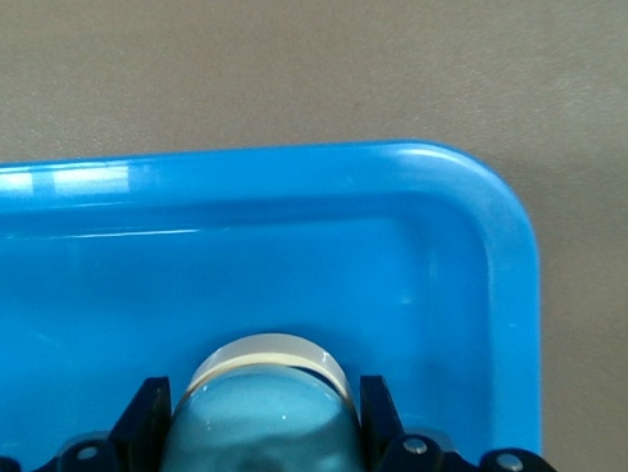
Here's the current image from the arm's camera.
the bell located at (267, 420) depth estimate: 5.3 inches
nearer the camera, pixel (446, 417) or pixel (131, 195): Pixel (131, 195)
z offset pixel (433, 366) from pixel (304, 164): 1.4 inches
farther from camera (pixel (336, 457) vs pixel (135, 18)): Pixel (135, 18)
est. distance the bell located at (267, 420) to pixel (304, 164): 2.7 inches
